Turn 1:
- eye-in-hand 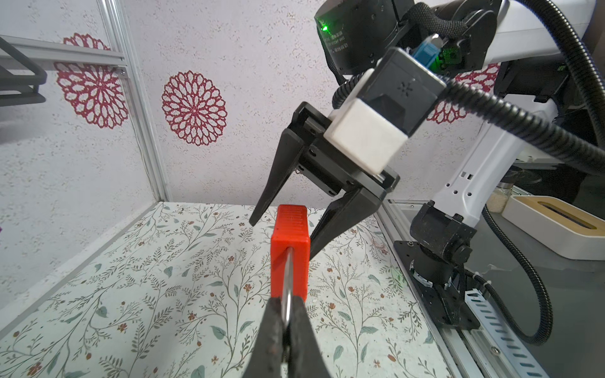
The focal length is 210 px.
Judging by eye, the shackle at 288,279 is 9 centimeters from the camera.
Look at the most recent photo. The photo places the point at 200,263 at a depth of 48 centimeters.
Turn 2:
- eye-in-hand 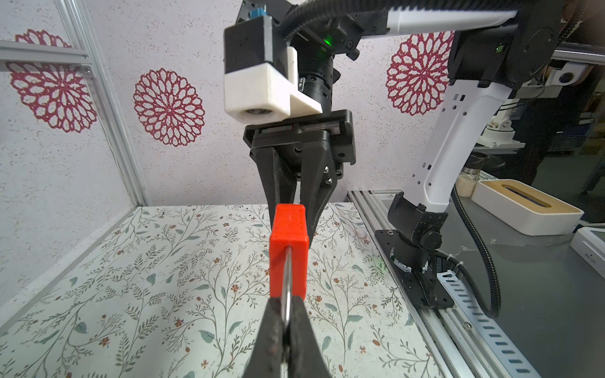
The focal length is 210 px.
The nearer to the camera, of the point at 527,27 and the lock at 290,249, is the lock at 290,249.
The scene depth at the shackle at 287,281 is 9 centimeters.
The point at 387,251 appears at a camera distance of 49 centimeters.
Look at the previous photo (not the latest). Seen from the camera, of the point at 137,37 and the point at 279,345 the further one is the point at 137,37.
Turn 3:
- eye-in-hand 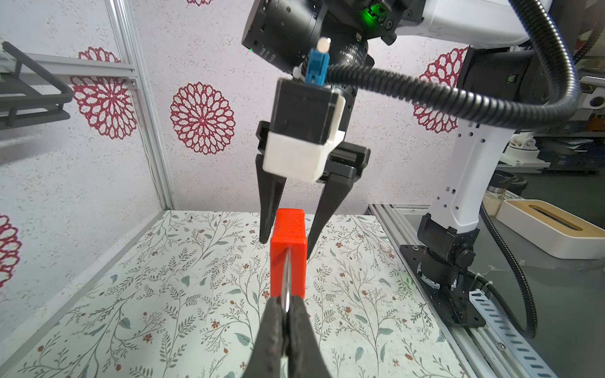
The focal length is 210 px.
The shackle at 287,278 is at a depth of 10 centimeters.
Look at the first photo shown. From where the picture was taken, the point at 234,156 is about 71 centimeters away.
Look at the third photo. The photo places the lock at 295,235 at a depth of 12 centimeters.
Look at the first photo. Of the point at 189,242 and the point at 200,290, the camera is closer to the point at 200,290.
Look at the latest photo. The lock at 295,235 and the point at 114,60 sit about 72 centimeters from each other.
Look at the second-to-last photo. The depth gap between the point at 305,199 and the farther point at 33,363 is 15 centimeters.
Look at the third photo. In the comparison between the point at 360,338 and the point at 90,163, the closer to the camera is the point at 360,338.
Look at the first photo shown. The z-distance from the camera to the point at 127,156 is 65 centimeters.
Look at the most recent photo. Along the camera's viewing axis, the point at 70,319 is 40 centimeters out.
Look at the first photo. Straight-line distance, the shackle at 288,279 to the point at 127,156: 75 centimeters.
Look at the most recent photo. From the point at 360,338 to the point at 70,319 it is 53 centimeters.
